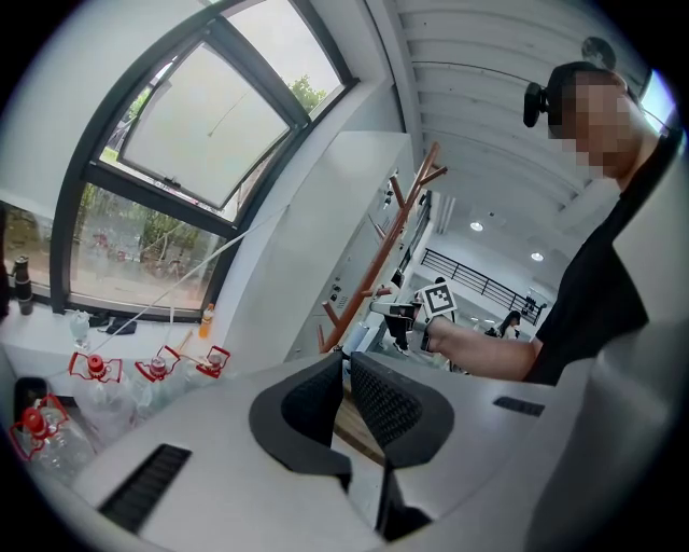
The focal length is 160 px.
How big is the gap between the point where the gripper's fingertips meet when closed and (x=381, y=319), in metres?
1.801

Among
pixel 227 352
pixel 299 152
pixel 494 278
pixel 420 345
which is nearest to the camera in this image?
pixel 420 345

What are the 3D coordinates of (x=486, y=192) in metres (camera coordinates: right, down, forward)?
(1.715, -1.014, 1.518)

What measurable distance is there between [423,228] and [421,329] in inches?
270.06

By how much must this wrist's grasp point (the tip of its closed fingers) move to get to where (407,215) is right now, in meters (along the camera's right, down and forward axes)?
(0.180, -0.239, 0.363)

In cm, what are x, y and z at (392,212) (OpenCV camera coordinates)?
(23.9, -32.6, 81.3)

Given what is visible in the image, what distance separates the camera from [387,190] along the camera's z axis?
2.131 feet

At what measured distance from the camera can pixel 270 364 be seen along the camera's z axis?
2.066 ft

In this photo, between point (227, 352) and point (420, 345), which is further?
point (227, 352)

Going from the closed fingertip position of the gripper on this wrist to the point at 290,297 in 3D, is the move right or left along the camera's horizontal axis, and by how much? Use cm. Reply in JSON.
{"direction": "left", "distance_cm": 24.8}

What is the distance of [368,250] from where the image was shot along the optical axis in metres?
0.785

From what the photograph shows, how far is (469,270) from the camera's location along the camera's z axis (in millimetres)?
5874

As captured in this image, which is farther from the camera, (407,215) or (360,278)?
(360,278)

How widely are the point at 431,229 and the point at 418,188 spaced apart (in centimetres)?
688.0

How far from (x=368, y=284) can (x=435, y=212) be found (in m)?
6.751

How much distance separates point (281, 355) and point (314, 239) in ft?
1.671

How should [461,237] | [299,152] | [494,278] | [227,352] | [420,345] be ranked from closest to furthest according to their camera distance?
[420,345]
[227,352]
[299,152]
[494,278]
[461,237]

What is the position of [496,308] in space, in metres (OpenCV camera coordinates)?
(6.029, 1.391, 5.113)

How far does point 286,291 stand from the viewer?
2.202 feet

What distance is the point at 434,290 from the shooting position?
1.110 ft

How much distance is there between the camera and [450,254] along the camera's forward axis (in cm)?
626.4

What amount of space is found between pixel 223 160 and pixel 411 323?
1335 mm

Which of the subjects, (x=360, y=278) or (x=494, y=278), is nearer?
(x=360, y=278)

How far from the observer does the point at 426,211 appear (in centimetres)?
576.2

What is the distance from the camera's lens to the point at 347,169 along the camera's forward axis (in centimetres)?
68.6

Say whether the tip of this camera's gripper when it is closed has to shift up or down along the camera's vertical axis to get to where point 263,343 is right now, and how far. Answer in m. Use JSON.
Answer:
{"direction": "down", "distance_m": 0.267}

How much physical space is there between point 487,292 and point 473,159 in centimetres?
627.5
